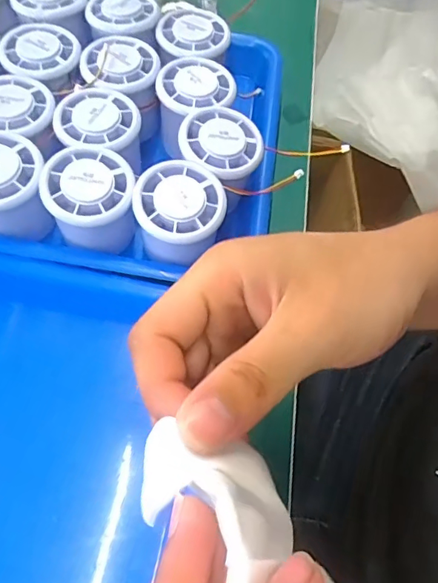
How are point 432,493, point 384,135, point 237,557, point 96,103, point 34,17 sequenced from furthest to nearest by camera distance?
point 384,135 > point 34,17 > point 96,103 > point 432,493 > point 237,557

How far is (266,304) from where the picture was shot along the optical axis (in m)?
0.18

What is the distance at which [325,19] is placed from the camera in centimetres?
97.0

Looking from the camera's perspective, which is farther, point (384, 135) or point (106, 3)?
point (384, 135)

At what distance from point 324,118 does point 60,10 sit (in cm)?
53.2

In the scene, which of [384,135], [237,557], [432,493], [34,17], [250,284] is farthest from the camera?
[384,135]

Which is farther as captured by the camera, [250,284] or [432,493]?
[432,493]

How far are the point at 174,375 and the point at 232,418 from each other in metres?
0.03

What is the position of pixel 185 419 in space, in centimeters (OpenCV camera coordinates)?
(-1.1, 4.1, 14.8)

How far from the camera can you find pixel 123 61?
34.6 centimetres

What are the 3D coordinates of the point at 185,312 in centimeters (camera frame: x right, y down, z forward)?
(-1.2, 0.8, 17.7)

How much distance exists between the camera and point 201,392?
0.16 m

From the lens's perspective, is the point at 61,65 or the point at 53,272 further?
the point at 61,65

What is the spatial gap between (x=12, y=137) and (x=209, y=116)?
12.6 centimetres

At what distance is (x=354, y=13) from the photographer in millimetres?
987

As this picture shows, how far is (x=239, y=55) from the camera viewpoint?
1.380ft

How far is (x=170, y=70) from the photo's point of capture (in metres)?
0.35

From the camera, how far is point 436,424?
1.041 ft

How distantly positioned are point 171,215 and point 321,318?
0.15 metres

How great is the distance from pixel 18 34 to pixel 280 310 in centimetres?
30.8

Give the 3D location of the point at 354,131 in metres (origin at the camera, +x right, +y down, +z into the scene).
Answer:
(0.222, -0.262, 0.793)

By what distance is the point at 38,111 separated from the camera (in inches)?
12.86

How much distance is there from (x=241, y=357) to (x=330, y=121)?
72.9 centimetres
